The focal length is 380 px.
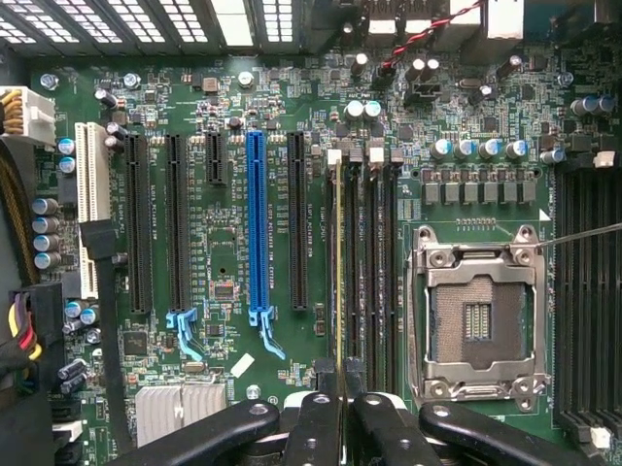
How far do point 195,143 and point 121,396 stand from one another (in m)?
0.140

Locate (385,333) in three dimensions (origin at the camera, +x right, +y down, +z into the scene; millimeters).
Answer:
(40, 51, 204)

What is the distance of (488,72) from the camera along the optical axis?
0.670ft

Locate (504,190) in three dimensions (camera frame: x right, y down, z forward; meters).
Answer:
(0.103, -0.025, 0.201)

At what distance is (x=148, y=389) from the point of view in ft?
0.648

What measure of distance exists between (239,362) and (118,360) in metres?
0.062

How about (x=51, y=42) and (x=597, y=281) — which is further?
(x=597, y=281)

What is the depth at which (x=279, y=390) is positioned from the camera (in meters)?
0.206

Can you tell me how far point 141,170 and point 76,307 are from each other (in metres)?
0.077

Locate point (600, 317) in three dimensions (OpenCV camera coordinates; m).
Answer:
(0.159, 0.044, 0.207)

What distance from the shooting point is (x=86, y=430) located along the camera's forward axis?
20.3 cm

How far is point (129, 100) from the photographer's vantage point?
0.651 ft

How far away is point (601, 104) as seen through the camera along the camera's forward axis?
201 mm

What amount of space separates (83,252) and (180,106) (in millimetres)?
88

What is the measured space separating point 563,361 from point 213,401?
190mm

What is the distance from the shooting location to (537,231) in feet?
0.682

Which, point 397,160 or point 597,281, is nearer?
point 397,160

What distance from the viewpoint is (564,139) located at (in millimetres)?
207

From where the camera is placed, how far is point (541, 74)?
206 millimetres

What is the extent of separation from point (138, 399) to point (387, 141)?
0.186 metres
